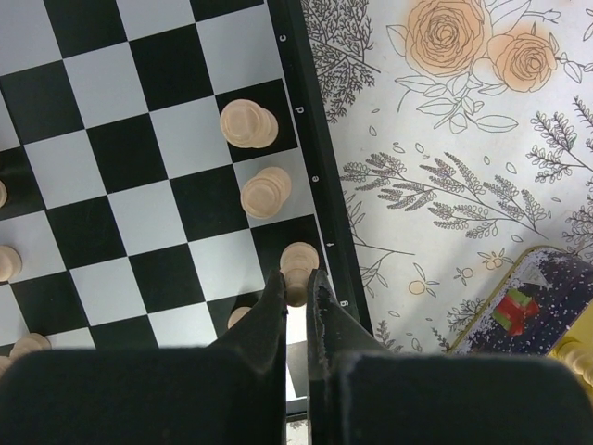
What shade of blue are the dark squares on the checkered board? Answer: The dark squares are black, not blue.
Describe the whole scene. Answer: A black gripper reaches down over a black and white checkered board with several pale wooden pieces on it. The board lies on a white surface printed with orange flowers and dark leafy sprigs. At the lower right is part of a yellow-edged object with a dark, speckled picture that has some red and green on it.
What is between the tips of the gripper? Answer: A pale wooden chess piece.
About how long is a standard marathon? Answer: A marathon is about 42.2 kilometres, or 26.2 miles, long.
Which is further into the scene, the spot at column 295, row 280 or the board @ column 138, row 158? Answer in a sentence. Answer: It's the board @ column 138, row 158.
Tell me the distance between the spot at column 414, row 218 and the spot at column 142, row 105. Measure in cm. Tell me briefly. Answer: Around 14.3 cm.
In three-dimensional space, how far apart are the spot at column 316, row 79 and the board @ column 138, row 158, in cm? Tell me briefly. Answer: roughly 9.0 cm
